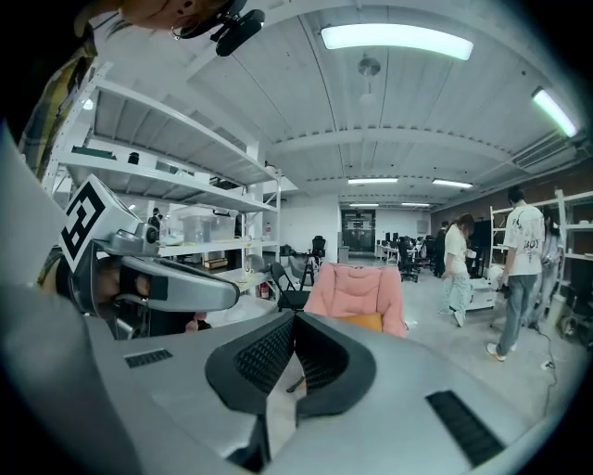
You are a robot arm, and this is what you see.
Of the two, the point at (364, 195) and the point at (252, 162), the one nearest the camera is the point at (252, 162).
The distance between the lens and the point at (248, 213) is 1.99 m.
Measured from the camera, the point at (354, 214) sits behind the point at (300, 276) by 3.68 m.
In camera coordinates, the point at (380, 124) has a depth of 1.65 m.
